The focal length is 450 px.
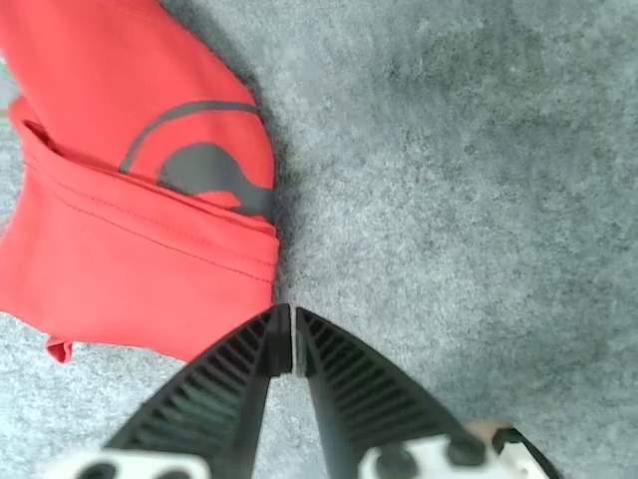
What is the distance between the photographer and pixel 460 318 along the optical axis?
0.237 meters

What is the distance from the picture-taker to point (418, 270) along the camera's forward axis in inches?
9.18

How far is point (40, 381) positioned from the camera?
0.266 m

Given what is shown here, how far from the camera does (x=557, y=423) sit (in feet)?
0.804

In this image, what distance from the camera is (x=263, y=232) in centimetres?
18.9

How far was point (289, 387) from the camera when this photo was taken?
25.4cm

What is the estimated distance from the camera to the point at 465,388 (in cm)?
24.4

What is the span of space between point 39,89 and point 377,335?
0.190 metres

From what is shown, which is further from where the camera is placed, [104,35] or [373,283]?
[373,283]

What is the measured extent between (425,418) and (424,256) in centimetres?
15.4

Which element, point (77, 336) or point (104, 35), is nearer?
point (104, 35)

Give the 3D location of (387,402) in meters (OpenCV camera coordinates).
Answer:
(0.014, 0.032, 0.089)

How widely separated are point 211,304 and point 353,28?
142 millimetres

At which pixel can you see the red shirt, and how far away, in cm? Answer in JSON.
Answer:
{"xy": [130, 200], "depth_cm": 18.1}

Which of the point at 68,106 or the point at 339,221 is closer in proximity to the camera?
the point at 68,106

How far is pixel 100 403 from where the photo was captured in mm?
267

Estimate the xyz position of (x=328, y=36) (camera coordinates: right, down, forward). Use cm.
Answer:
(0.5, -9.6, 21.3)

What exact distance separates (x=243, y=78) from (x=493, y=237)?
0.481 ft
